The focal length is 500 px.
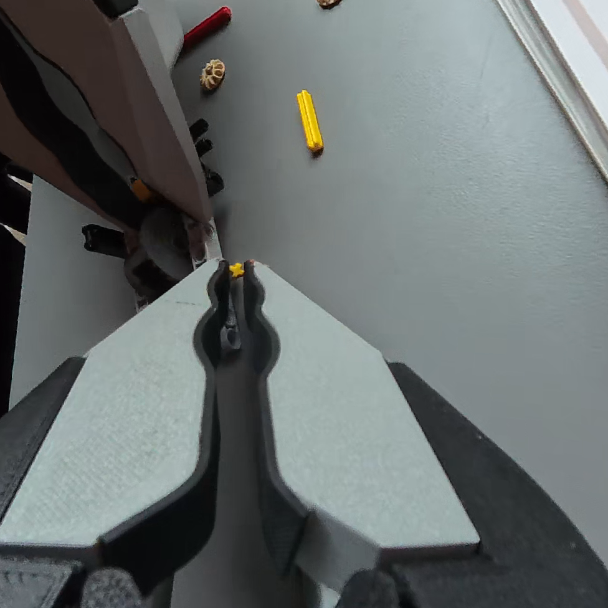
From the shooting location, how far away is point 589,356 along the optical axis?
0.358ft

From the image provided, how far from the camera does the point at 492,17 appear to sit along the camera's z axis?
0.141 metres

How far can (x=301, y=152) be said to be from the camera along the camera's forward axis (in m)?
0.169

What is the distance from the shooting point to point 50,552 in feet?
0.193

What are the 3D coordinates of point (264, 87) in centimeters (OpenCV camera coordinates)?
(-1.7, -8.0, 18.8)

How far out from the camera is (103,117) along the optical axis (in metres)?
0.137

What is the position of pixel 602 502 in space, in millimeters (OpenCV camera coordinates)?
(54, 37, 102)

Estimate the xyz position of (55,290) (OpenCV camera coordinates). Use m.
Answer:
(-0.132, -0.006, 0.245)

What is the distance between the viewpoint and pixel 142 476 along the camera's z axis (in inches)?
2.74

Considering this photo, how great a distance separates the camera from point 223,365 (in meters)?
0.164

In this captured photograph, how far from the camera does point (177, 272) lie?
6.72 inches

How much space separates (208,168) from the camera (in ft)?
0.615
